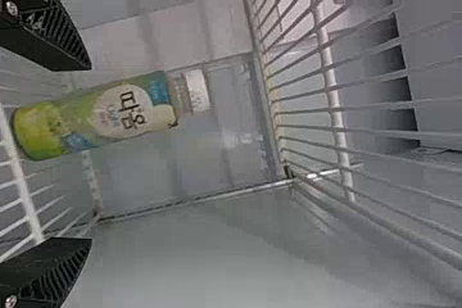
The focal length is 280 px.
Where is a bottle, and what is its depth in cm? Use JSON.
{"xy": [104, 114], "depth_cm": 24.3}
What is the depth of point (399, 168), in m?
0.339
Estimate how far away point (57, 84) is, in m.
0.390
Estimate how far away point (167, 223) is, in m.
0.336
